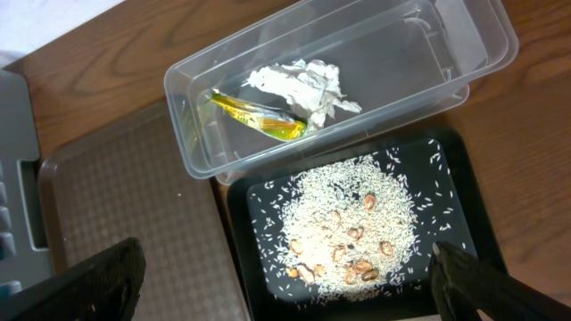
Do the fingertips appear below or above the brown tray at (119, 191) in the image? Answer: Below
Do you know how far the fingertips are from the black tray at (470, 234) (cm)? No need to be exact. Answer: 31 cm
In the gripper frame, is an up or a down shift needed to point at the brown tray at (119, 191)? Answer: Down
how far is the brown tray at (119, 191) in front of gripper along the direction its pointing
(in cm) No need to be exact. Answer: 31 cm
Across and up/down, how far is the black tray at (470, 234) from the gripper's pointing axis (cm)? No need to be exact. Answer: Right by 21 cm, down by 14 cm
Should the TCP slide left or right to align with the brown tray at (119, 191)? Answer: Left
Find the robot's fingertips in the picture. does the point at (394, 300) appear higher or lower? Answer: Lower
